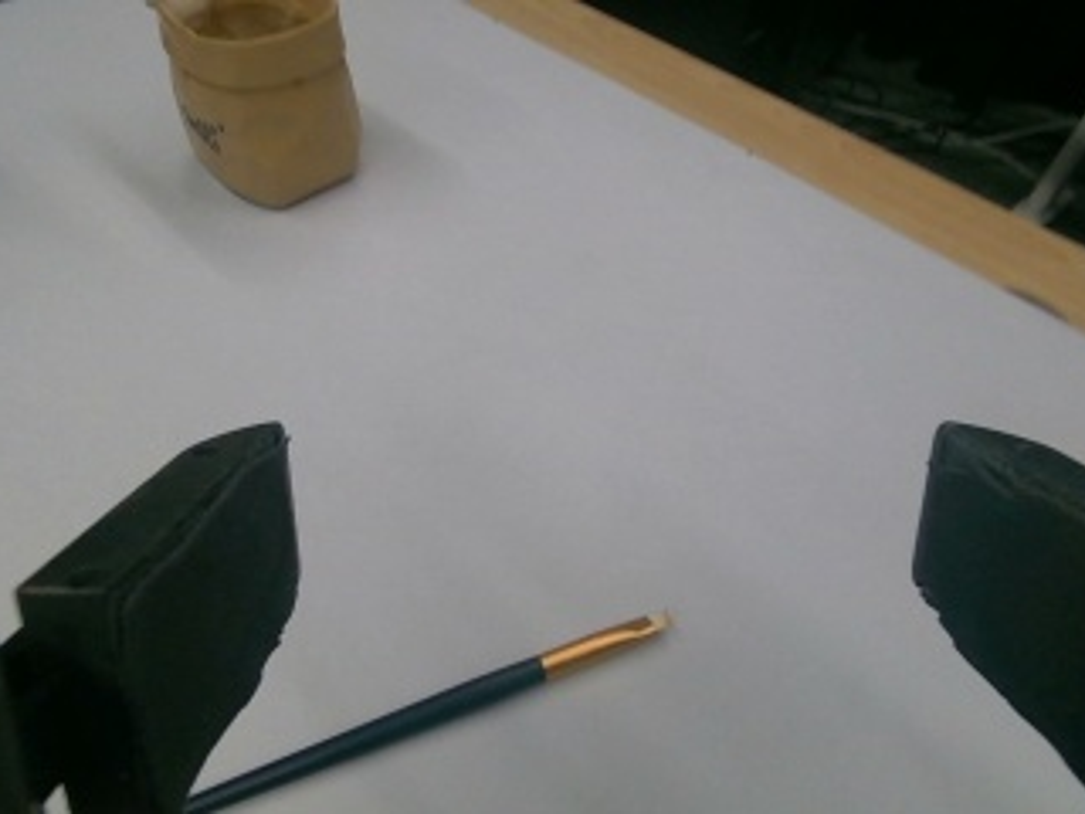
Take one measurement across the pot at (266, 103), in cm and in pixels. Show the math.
Real span ≈ 7.4 cm
Edge pixels: (181, 111), (351, 79)
Span in pixels = √((351 - 181)² + (111 - 79)²) = 173 px
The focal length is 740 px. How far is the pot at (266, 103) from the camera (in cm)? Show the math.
Depth = focal length · real span / span in pixels = 740 · 7.4 / 173 = 31.7 cm
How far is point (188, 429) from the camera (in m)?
0.257
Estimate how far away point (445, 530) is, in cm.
23.8
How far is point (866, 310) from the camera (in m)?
0.321
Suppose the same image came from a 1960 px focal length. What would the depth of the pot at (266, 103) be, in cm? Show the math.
Depth = focal length · real span / span in pixels = 1960 · 7.4 / 173 = 83.8 cm
